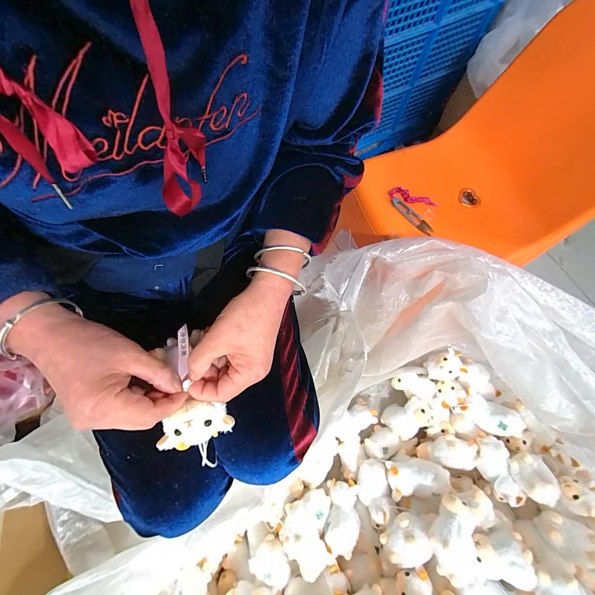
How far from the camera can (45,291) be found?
0.253 m

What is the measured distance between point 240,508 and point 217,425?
0.723 feet

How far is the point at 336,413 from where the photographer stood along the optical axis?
0.487 metres

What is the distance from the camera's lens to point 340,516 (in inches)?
22.52

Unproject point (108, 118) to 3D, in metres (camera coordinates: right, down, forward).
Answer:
(-0.123, -0.117, 0.182)

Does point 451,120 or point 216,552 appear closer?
point 216,552

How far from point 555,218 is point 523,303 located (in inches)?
10.40

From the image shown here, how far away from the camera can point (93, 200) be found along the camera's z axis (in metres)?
0.220

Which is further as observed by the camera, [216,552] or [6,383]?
[216,552]

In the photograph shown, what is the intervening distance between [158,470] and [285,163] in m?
0.350

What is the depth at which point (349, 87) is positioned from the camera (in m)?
0.258

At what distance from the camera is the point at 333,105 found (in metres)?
0.272

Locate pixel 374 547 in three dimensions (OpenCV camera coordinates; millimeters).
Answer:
(158, 514, 572)

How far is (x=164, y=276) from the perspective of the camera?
35.1cm

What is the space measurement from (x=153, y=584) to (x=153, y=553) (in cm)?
3.7

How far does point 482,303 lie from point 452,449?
1.279ft

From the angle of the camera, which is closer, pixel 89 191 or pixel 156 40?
pixel 156 40

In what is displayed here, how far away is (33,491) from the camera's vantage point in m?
0.383

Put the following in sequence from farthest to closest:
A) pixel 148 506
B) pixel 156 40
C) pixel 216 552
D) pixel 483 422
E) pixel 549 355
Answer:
pixel 483 422
pixel 216 552
pixel 549 355
pixel 148 506
pixel 156 40

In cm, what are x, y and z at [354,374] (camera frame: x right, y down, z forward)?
(10.9, 14.8, 53.5)

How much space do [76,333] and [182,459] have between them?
163 mm

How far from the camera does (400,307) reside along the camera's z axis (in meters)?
0.541

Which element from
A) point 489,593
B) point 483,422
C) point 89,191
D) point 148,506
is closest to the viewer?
point 89,191
